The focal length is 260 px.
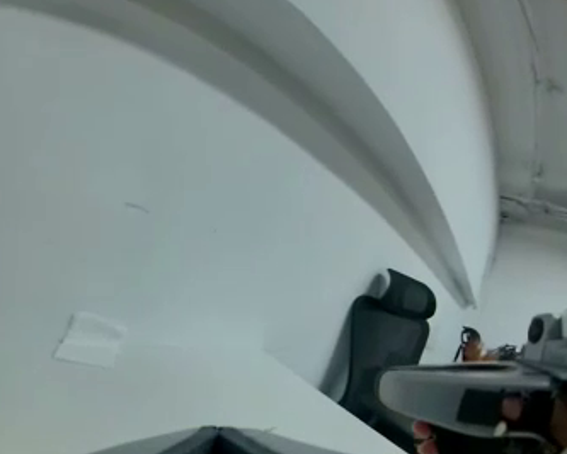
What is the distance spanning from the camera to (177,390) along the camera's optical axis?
1.113 ft

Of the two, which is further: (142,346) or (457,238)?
(457,238)

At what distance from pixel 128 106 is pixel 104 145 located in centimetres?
8.4

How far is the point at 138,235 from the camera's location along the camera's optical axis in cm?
42.9

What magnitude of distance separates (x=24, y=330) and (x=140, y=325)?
0.22 metres

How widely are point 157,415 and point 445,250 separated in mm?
1912

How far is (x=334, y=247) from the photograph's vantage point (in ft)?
2.77

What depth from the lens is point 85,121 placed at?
0.36 m

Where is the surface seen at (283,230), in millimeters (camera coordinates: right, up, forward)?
(0, -8, 681)

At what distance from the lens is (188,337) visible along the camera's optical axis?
0.51 metres

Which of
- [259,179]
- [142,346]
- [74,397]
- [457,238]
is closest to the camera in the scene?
[74,397]

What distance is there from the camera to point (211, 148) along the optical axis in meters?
0.53

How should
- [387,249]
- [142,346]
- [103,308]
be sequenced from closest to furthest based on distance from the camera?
[103,308] < [142,346] < [387,249]

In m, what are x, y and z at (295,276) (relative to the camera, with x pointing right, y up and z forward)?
(0.036, -0.138, 0.729)

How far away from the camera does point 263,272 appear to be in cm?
64.6

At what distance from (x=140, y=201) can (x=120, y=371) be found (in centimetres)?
30.9

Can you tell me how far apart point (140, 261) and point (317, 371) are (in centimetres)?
79.0

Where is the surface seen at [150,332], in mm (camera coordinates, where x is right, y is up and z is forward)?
(-270, -209, 445)

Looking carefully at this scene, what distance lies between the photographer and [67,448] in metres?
0.14

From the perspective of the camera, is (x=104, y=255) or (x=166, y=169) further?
(x=166, y=169)

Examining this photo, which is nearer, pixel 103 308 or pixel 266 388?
pixel 103 308

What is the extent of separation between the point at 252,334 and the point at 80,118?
0.62 meters

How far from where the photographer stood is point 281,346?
728 mm
